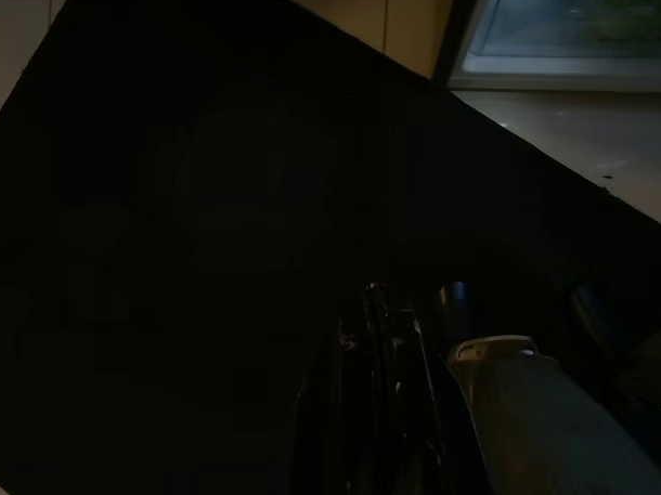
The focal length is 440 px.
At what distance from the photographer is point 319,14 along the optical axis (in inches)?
27.76

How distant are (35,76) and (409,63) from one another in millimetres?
613

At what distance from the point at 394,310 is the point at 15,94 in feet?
2.840

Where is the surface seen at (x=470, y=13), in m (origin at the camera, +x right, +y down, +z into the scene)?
(0.162, -0.270, 0.493)

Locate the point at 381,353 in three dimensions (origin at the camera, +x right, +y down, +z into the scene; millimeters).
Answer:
(10, 20, 81)

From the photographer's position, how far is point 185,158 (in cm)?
70.0

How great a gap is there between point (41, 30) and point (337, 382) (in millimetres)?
899

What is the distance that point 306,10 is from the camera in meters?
0.711

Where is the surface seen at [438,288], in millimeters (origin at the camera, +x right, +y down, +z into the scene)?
(157, 60, 631)

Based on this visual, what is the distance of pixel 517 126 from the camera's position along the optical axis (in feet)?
2.127

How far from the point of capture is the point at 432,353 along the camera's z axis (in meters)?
0.083

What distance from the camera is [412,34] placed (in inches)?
26.51

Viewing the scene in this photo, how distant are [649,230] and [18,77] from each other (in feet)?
3.368

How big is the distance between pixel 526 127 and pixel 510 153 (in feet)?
0.154

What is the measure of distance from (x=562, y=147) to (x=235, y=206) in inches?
19.91

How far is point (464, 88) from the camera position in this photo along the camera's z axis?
2.146 ft

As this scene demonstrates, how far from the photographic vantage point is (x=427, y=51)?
0.667 metres

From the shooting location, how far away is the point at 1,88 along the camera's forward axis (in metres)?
0.721
